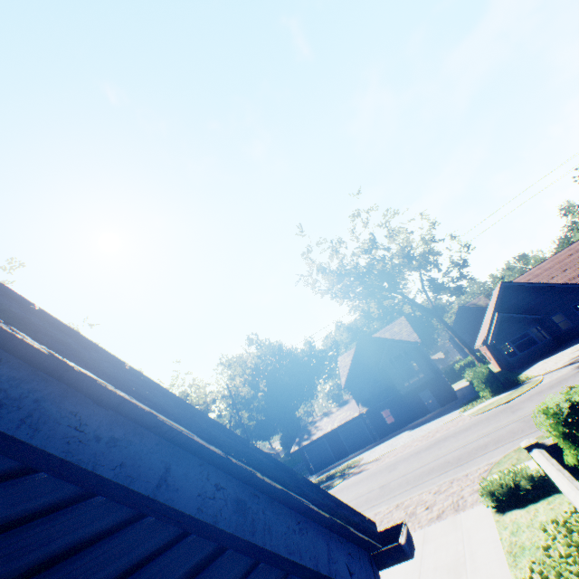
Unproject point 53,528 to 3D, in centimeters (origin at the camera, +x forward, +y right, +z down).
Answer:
(106, -86, 87)

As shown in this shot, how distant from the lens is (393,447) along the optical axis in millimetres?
25047

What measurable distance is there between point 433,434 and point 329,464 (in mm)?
19249

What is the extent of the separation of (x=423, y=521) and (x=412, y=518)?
73cm

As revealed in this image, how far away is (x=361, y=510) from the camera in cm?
1432

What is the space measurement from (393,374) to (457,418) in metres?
11.4

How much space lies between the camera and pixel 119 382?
3.46 ft

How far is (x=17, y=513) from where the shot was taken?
101cm

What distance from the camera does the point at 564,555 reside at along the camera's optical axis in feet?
18.5

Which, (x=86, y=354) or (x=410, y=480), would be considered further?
(x=410, y=480)

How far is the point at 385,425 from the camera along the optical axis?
33.9 m

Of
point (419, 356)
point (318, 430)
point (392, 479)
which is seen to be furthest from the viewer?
point (318, 430)

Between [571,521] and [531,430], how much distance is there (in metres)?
7.39

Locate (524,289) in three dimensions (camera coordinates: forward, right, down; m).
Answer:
(30.50, 24.73, -0.05)

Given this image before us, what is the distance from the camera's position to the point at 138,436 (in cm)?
108

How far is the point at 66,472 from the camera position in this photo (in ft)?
2.94

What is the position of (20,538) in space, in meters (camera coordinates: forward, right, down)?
(0.98, -0.91, 0.84)

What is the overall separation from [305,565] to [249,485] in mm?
443

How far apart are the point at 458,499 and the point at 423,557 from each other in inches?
113

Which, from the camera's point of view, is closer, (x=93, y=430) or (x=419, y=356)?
(x=93, y=430)

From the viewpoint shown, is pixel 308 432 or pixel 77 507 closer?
pixel 77 507

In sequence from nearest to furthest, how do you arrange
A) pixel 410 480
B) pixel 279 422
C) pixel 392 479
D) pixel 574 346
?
pixel 410 480, pixel 392 479, pixel 574 346, pixel 279 422

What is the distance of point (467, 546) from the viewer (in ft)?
24.5
